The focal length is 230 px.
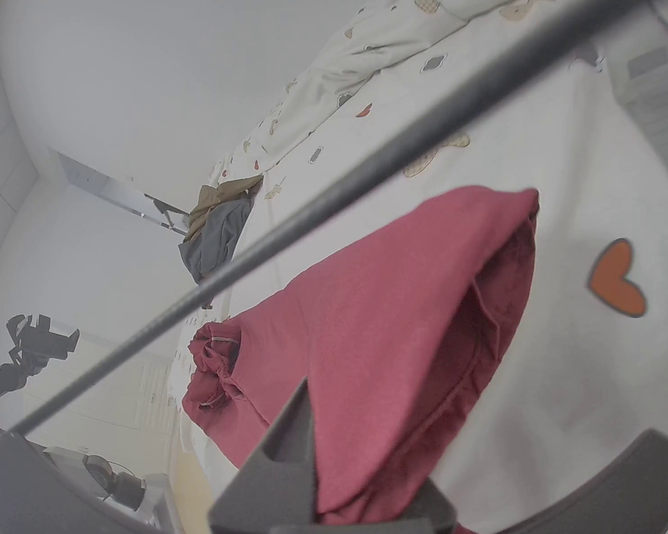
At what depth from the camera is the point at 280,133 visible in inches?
25.25

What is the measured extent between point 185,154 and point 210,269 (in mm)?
1241

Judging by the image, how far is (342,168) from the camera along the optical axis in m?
0.34

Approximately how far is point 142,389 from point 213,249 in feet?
8.48

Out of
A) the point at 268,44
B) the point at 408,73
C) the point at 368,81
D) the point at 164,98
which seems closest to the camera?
the point at 408,73

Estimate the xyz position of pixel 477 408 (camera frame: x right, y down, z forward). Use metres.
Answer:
(0.079, 0.079, 0.106)

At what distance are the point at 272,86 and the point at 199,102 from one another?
1.491 feet

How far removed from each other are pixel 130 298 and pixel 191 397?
3.17 metres

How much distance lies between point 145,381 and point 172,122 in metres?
2.60

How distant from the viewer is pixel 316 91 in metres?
0.47

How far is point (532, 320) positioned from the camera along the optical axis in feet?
0.35

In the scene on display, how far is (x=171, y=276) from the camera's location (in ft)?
9.46

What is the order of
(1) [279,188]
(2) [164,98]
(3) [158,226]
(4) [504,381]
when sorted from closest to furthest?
(4) [504,381], (1) [279,188], (2) [164,98], (3) [158,226]

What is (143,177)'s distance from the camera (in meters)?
1.65

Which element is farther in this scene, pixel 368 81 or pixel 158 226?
pixel 158 226

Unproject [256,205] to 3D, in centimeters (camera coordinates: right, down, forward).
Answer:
(-24.0, -18.9, 67.8)

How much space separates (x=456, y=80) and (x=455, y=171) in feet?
0.48

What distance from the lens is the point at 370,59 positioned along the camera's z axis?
341 mm

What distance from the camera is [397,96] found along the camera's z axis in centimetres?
29.3

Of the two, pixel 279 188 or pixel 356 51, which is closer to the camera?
pixel 356 51

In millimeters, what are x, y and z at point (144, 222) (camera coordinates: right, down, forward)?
(-2814, -631, 2814)

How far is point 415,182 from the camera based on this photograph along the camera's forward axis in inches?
8.36

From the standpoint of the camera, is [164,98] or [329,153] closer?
[329,153]
